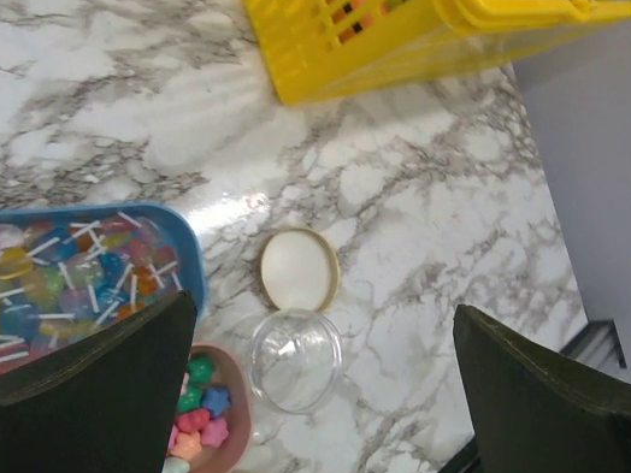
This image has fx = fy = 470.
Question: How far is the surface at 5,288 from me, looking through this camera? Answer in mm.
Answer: 301 mm

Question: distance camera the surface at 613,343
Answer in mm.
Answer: 781 mm

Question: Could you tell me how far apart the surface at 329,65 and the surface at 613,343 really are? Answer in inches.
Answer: 28.5 in

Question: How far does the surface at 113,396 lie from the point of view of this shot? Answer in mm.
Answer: 94 mm

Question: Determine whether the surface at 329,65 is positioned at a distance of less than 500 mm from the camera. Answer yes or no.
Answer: yes

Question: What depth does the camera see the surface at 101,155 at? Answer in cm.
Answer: 36.7 cm

